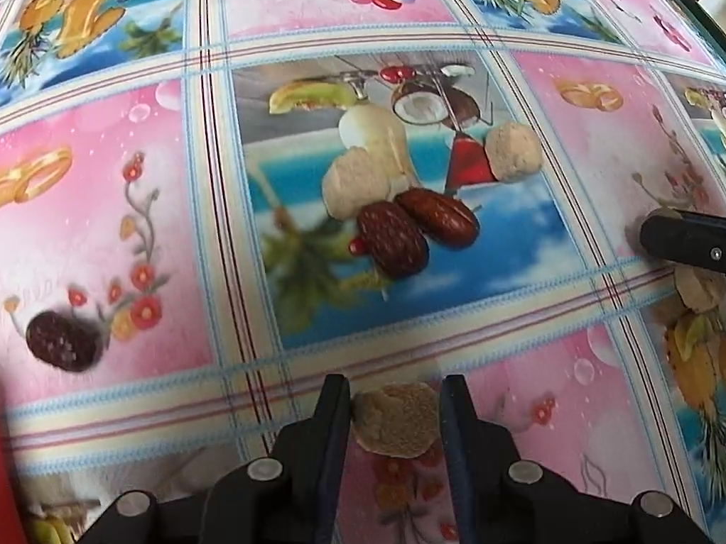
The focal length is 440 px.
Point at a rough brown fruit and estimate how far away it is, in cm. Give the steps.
Pixel: (445, 218)
Edges: (407, 190), (474, 240)
Apparent size = √((474 - 407)² + (240 - 190)²) = 84 px
True size ≈ 2.9 cm
Distance from the camera = focal length · true size / apparent size = 440 · 2.9 / 84 = 15.2 cm
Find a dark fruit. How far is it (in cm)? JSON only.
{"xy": [67, 343], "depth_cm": 10.8}
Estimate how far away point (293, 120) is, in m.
0.17
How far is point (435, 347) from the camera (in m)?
0.15
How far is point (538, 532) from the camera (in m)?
0.06
